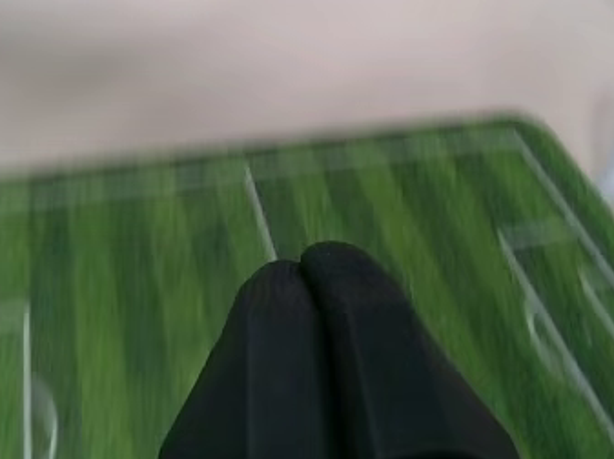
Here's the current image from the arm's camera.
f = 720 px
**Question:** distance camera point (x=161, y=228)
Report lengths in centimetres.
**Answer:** Approx. 23 centimetres

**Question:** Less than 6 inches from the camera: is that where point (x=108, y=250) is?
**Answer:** No

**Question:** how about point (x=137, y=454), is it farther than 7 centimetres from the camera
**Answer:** Yes

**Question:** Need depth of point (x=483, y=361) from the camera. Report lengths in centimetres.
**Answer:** Approx. 20 centimetres

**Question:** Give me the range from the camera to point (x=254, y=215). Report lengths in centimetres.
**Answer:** Approx. 24 centimetres

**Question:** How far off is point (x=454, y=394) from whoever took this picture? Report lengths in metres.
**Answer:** Approx. 0.07 metres

